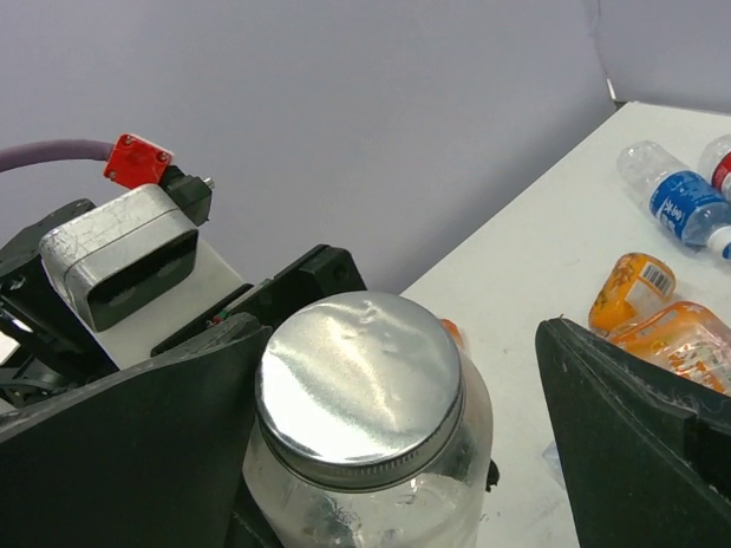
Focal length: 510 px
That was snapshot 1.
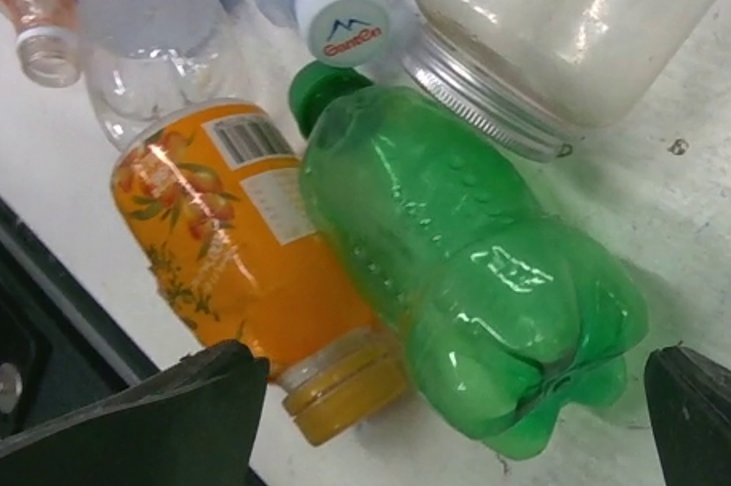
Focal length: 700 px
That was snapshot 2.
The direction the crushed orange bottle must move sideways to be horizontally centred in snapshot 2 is right.
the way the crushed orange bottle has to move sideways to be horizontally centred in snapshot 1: left.
